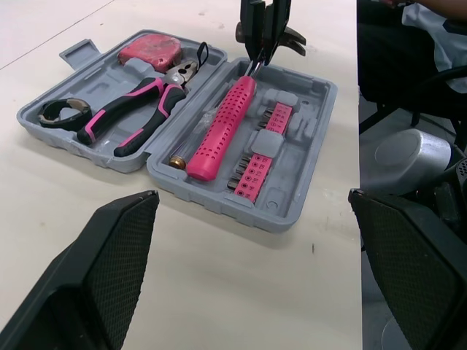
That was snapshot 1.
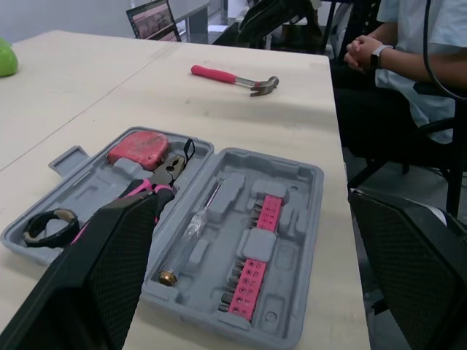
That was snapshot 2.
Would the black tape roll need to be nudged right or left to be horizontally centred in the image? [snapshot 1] right
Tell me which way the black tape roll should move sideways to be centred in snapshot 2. right
